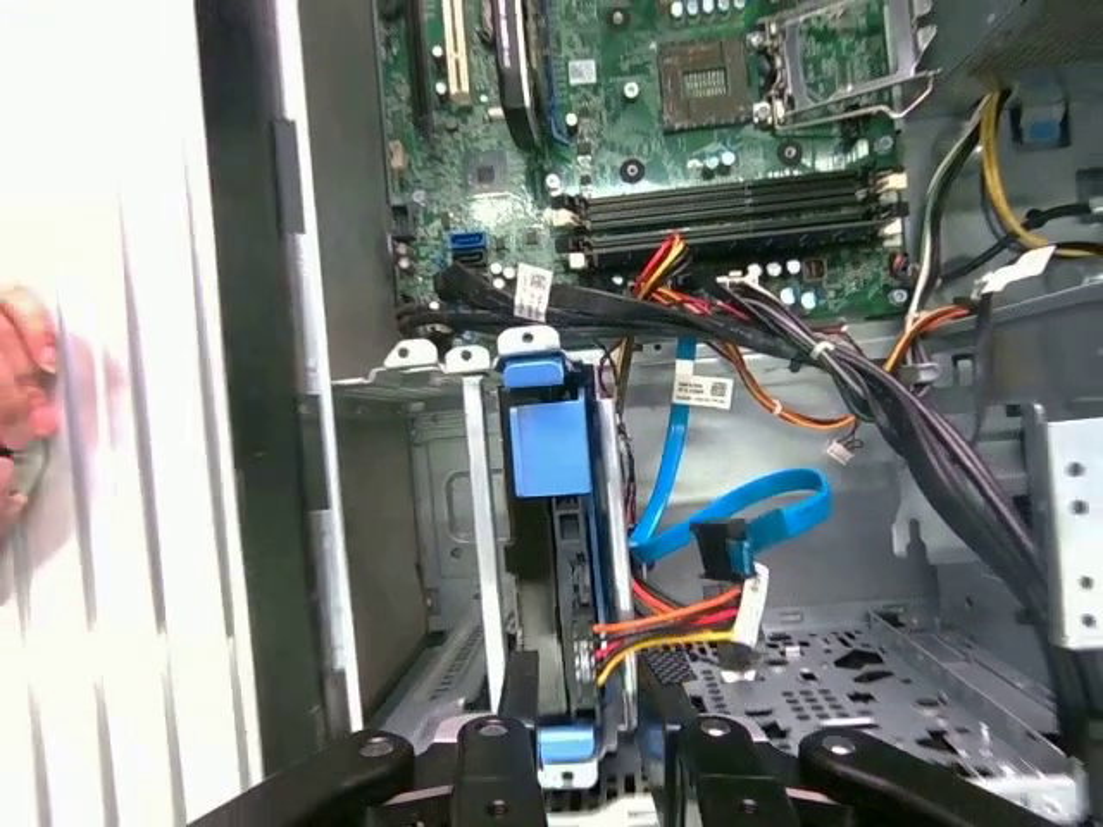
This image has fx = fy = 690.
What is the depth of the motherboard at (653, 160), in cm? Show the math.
True size ≈ 24.6 cm
Edges: (386, 160), (900, 160)
Size in pixels = 900 - 386 = 514 px
Depth = focal length × true size / size in pixels = 690 × 24.6 / 514 = 33.0 cm
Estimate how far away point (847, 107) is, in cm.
31.5
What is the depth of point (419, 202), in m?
0.337
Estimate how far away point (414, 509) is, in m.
0.348
